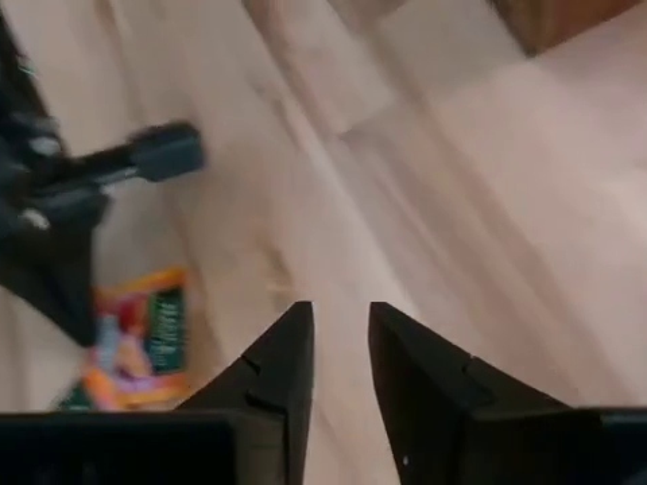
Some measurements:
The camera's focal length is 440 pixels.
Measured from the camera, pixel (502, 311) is 17.4 centimeters away.
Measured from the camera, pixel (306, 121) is 23.3 centimeters away.
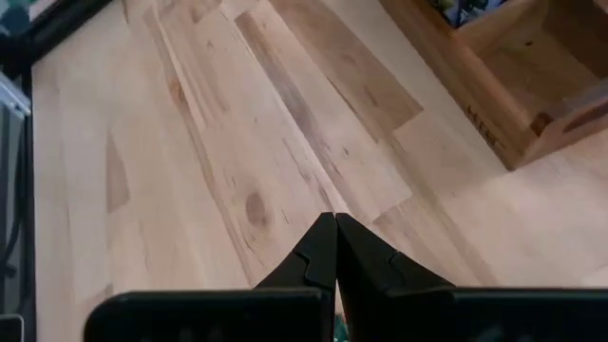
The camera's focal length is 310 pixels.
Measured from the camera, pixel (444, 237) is 19.6 centimeters away.
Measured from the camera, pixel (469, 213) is 19.6 centimeters away.
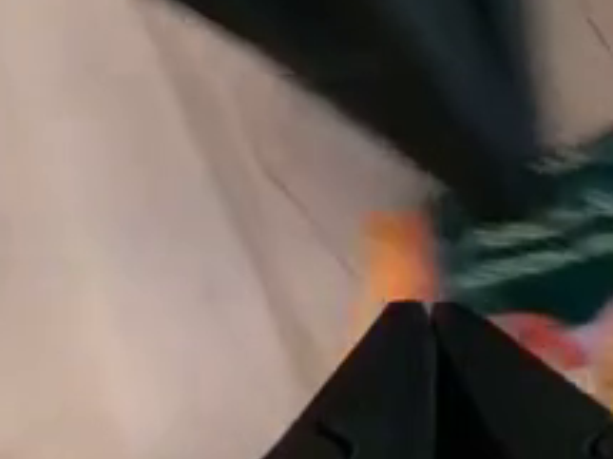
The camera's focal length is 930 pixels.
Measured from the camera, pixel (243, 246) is 17.4 centimeters away.
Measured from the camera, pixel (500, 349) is 9.0 centimeters away.
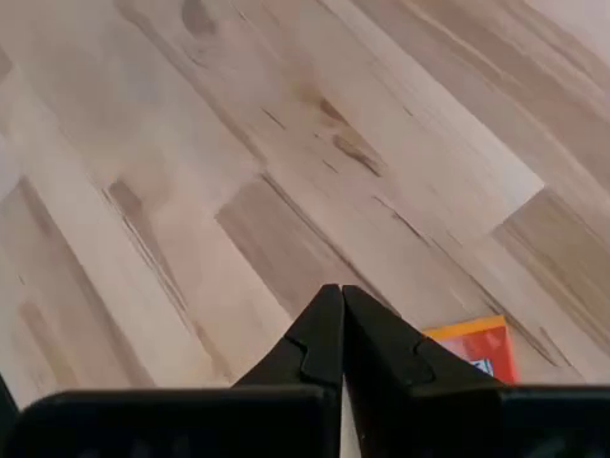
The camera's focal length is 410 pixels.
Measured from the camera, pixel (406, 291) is 19.5 centimeters away.
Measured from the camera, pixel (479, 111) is 19.1 centimeters away.
